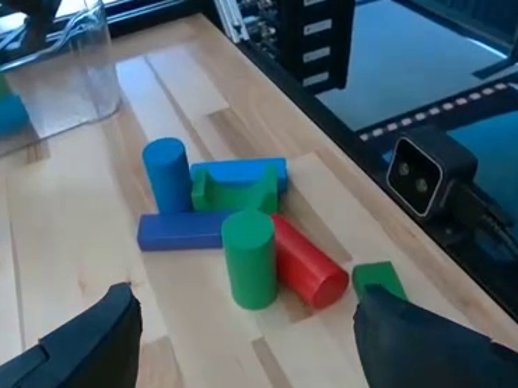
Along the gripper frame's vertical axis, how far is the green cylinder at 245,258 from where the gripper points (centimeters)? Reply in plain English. It's 4.3 centimeters down in the gripper's frame.
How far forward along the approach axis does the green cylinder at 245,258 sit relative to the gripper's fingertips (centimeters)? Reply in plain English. 13.0 centimeters along the approach axis.
